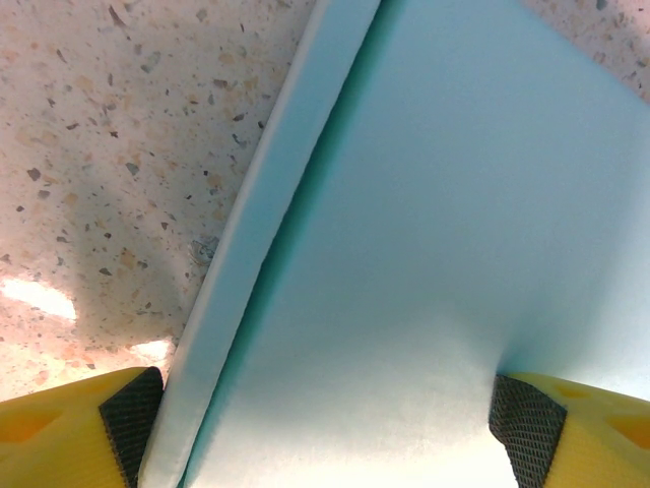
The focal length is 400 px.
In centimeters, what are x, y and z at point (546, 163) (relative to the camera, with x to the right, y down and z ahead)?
(5.2, -1.9, 9.2)

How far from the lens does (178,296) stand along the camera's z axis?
10.3 centimetres

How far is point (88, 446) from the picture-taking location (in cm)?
6.8

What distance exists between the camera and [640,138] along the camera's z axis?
3.88 inches

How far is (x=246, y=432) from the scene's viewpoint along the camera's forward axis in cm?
8.9

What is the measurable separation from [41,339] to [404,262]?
0.299ft

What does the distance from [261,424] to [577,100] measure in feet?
0.339

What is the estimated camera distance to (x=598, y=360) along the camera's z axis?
0.381 feet

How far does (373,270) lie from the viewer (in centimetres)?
8.7

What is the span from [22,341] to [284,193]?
0.079 metres

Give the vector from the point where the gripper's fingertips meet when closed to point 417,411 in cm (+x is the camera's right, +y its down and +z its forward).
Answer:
(2.3, 0.9, 0.9)

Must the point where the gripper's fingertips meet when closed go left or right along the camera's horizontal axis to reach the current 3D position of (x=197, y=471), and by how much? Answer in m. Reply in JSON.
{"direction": "left", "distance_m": 0.030}

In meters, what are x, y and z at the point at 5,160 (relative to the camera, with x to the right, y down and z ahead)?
(-0.068, -0.018, 0.083)

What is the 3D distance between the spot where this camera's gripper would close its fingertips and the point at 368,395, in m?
0.010

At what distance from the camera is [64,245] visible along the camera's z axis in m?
0.092

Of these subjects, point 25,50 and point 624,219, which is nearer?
point 25,50

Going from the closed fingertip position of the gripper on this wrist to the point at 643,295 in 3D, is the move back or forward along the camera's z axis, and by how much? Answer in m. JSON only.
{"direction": "forward", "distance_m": 0.022}

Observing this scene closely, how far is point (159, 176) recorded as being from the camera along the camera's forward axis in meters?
0.092

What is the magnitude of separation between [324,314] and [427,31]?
6.0cm

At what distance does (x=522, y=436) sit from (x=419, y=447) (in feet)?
0.100

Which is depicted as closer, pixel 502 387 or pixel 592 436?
pixel 592 436

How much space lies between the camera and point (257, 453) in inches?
3.60

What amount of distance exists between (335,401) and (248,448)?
0.074ft

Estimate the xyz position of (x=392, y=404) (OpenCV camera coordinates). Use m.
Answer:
(0.017, 0.040, 0.099)

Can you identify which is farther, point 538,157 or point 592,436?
point 538,157
